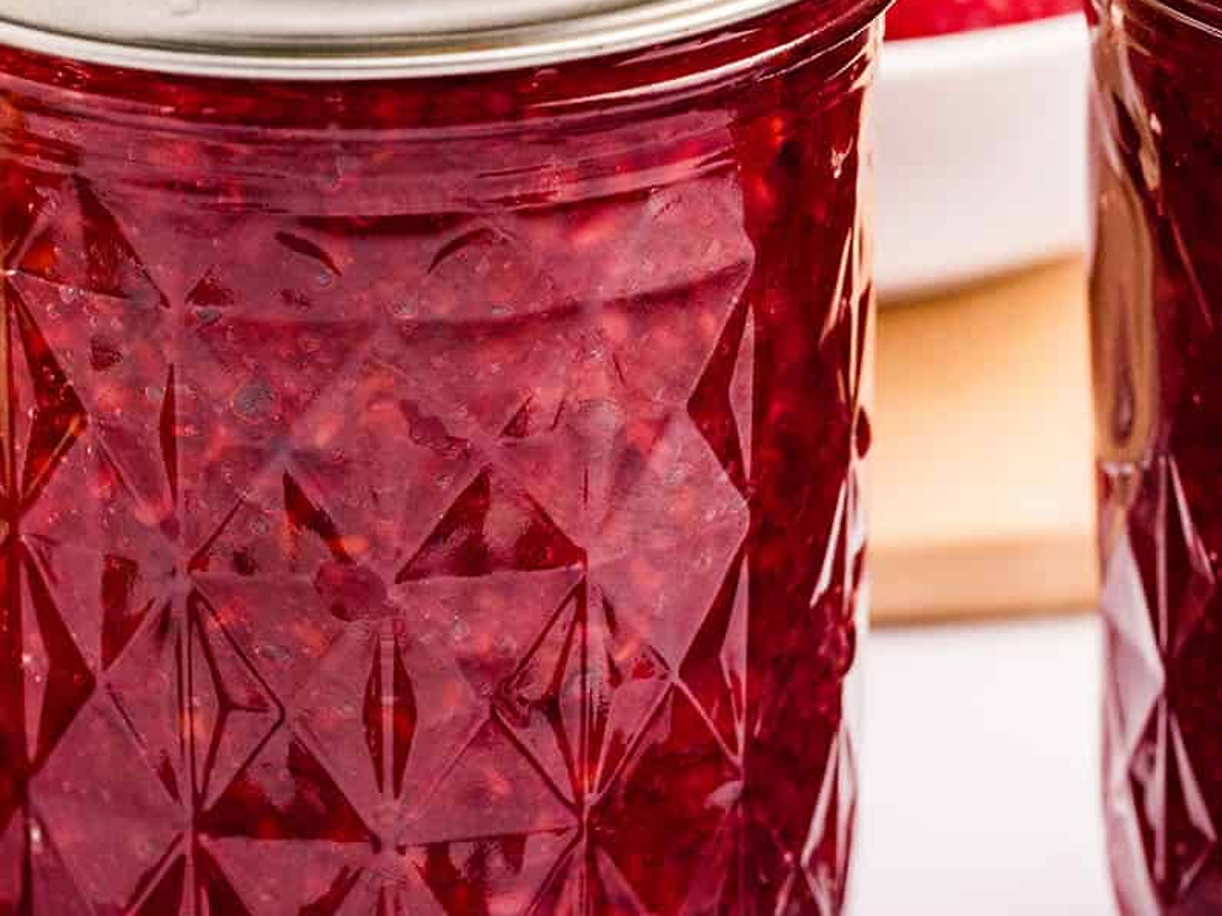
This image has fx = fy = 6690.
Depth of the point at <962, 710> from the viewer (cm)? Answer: 53.4 cm
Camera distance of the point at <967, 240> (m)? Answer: 0.564 m
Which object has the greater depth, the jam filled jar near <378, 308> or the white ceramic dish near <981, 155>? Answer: the white ceramic dish
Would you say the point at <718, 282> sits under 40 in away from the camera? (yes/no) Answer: yes
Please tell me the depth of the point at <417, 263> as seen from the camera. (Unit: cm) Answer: 42.6 cm
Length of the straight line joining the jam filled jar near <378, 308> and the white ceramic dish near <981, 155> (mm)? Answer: 138 mm
